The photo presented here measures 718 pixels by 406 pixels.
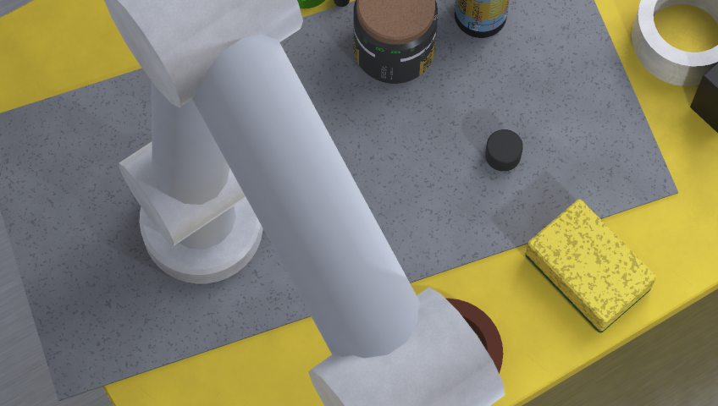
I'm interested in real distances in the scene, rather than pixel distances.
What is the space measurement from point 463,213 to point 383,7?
0.215m

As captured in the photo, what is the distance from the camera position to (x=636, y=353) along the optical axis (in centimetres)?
266.4

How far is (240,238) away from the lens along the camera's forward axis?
1.796 m

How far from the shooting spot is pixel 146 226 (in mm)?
1800

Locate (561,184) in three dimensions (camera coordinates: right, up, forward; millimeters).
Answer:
(198, 18, 1852)

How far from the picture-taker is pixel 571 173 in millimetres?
1856

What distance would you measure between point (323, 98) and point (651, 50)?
326 millimetres

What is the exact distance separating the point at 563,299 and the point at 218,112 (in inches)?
26.94

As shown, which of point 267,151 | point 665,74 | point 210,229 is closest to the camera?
point 267,151

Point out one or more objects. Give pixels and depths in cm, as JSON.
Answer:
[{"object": "cylinder", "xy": [504, 150], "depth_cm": 183.8}]

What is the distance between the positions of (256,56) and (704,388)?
1582mm

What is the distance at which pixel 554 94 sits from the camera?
1.885m

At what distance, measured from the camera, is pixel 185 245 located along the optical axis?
70.55 inches

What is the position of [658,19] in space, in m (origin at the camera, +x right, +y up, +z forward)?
(0.302, 0.185, 1.917)

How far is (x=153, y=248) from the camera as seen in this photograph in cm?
179.2

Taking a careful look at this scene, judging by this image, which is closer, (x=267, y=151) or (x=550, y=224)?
(x=267, y=151)

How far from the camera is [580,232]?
1.795 metres

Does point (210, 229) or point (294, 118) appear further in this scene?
point (210, 229)
